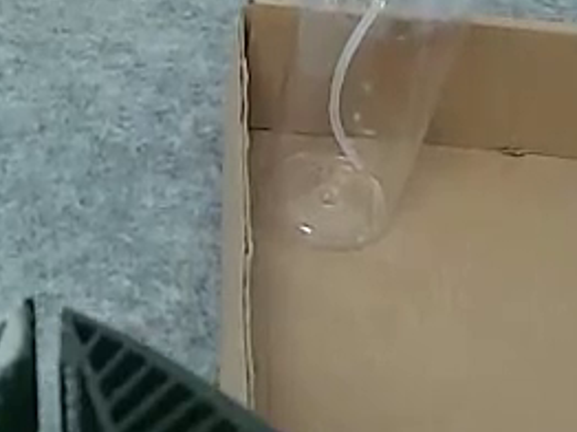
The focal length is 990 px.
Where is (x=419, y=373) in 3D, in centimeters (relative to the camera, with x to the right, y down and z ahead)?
(3.6, 4.4, 29.0)

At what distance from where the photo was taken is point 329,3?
0.253 metres

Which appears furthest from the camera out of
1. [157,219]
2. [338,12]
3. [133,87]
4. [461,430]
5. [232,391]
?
[133,87]

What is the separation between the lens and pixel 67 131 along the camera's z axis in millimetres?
329

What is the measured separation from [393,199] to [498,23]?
0.063 meters

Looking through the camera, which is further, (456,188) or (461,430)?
(456,188)

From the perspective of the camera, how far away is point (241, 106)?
0.275 metres

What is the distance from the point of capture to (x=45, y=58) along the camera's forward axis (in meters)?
0.351

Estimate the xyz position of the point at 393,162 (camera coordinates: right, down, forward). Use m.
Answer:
(0.030, -0.016, 0.296)

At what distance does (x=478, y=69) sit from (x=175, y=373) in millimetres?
232

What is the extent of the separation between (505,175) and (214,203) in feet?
0.326

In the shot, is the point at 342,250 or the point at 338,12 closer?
the point at 338,12

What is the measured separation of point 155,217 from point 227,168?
4.8cm

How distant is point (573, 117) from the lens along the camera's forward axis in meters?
0.342

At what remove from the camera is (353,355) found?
0.951 ft

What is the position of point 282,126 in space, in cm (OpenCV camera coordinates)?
(-0.2, -2.6, 29.5)

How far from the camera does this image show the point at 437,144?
35.0cm

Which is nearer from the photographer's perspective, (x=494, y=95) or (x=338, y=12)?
(x=338, y=12)

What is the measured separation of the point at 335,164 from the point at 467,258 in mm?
53

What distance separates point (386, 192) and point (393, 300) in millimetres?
33

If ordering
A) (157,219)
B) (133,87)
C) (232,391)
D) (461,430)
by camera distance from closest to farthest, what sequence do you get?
(232,391), (461,430), (157,219), (133,87)

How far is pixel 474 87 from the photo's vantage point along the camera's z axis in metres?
0.330

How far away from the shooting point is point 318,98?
27.7 cm
